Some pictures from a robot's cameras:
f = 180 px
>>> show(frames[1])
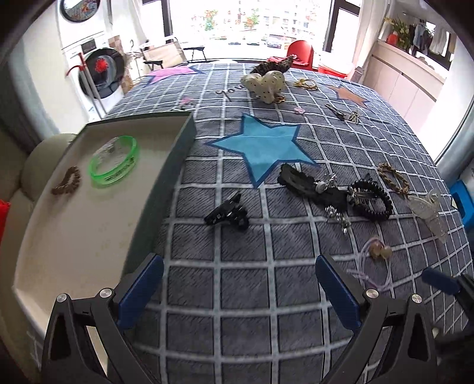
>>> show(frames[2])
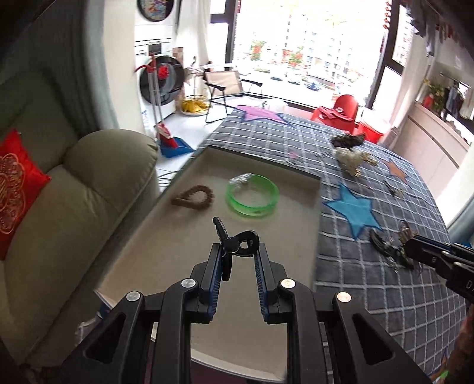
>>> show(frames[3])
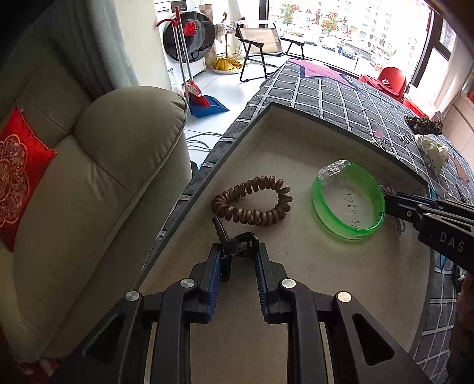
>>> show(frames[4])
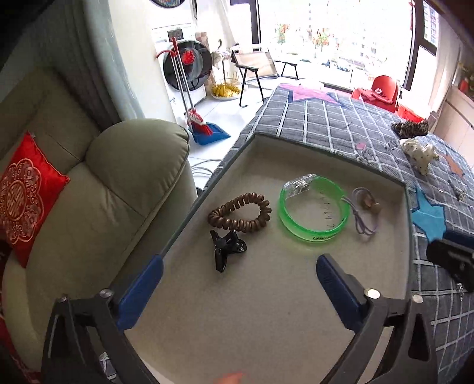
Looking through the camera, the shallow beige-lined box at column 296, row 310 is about 0.128 metres away.
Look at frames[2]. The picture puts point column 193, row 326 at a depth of 0.157 metres.
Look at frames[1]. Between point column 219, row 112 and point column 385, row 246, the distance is 0.281 metres.
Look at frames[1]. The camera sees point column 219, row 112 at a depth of 0.256 metres.
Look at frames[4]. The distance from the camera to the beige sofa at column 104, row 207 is 0.325 metres.
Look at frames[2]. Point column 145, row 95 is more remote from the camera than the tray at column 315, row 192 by 0.928 metres.
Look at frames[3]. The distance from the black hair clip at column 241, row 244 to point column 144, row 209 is 0.341 metres.
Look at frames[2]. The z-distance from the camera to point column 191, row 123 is 1.668 metres.
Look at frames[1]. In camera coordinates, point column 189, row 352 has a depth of 0.101 metres.
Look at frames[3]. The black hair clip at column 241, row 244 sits 0.123 metres from the camera.
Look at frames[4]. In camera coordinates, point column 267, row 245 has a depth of 0.166 metres.
